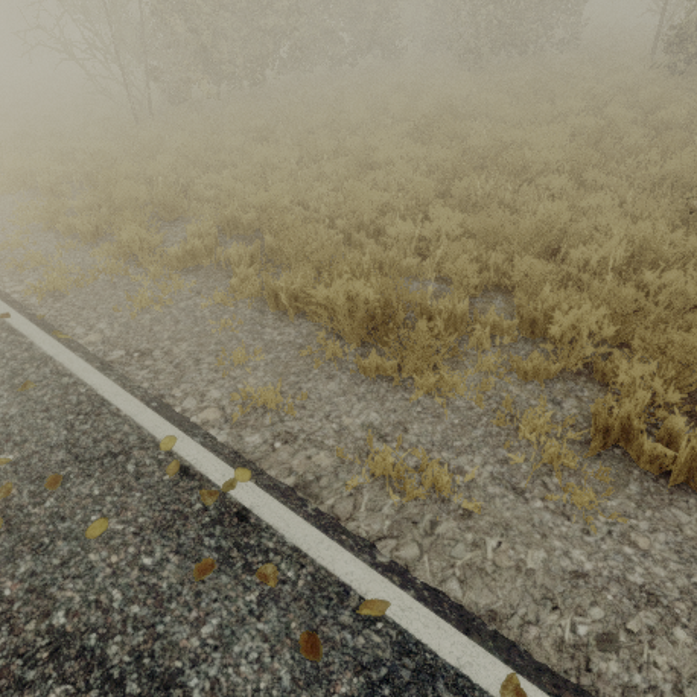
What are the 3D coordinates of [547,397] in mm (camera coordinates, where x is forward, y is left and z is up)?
(4063, -1555, -397)

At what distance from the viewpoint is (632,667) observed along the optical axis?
8.09 feet

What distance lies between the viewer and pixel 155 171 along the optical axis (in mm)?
9046

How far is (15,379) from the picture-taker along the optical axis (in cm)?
413

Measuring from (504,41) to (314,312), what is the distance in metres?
17.1

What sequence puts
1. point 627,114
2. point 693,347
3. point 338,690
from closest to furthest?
1. point 338,690
2. point 693,347
3. point 627,114

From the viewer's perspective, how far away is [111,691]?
215 cm

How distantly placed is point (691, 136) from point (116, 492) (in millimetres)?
11385

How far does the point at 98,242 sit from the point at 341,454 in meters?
5.82

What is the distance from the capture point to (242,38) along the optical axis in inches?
625

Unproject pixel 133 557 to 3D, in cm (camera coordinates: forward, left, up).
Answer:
(271, 126, -122)

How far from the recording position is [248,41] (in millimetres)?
16163

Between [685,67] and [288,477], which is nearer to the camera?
[288,477]

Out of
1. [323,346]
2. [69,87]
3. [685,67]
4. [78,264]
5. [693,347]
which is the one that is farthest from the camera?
[69,87]

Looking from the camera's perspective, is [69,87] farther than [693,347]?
Yes

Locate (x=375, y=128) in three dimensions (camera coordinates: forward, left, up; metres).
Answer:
(11.47, -0.55, 5.11)

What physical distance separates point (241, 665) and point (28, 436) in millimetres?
2478

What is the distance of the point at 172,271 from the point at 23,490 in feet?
11.4

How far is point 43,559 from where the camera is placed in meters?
2.68

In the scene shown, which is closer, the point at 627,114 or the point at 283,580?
the point at 283,580

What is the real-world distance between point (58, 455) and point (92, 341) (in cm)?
184

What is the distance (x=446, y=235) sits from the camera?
21.9 feet

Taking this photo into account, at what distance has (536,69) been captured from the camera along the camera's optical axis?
15569 millimetres
